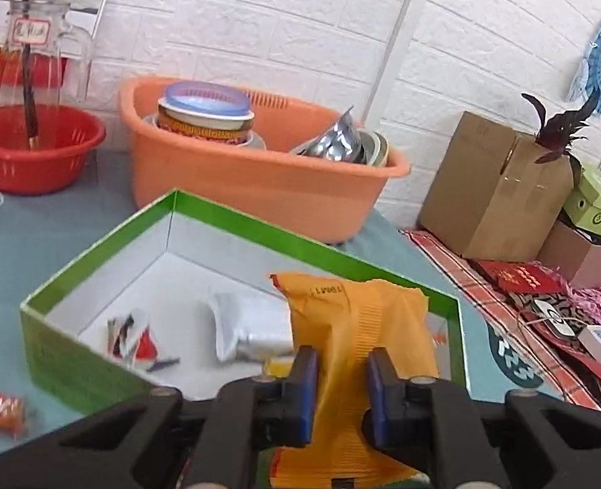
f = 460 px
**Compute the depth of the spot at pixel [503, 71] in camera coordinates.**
0.806m

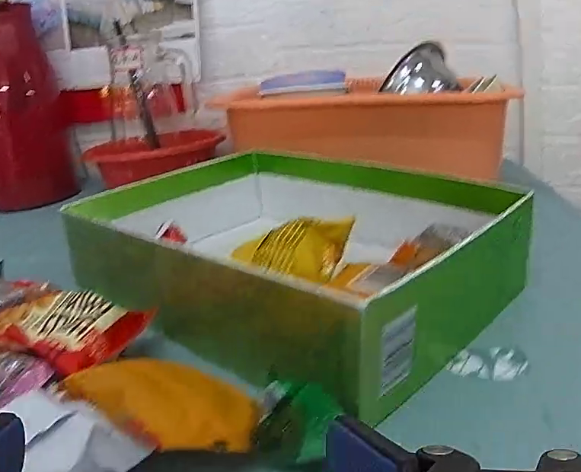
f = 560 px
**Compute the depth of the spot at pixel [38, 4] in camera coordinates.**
0.731m

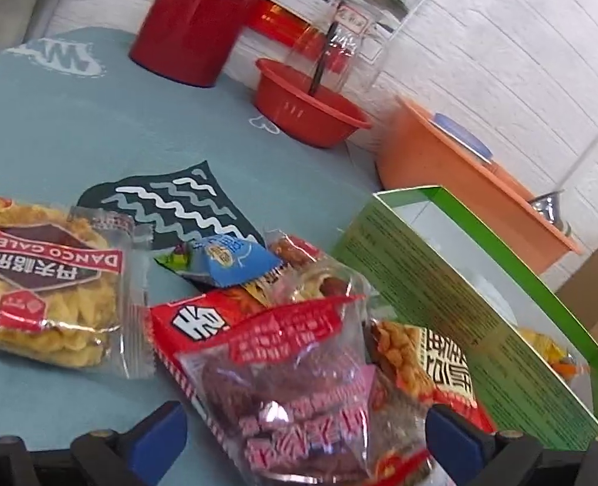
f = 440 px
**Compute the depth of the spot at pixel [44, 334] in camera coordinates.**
0.152m

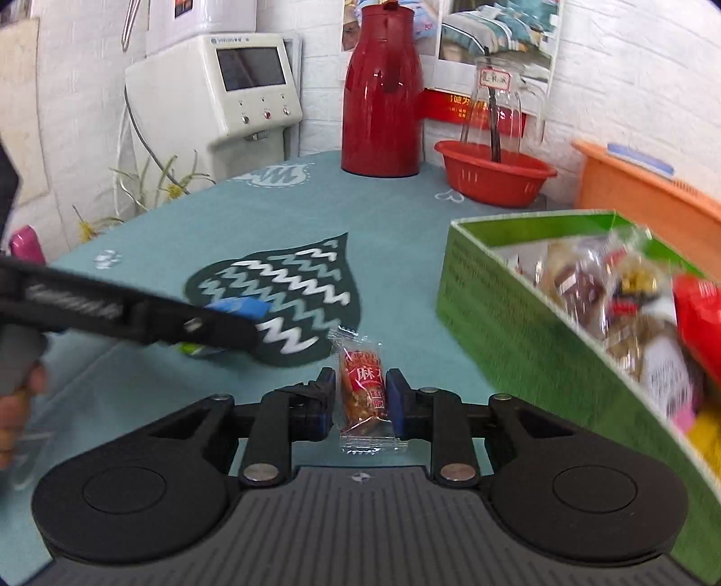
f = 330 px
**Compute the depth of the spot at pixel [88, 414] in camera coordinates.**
0.141m

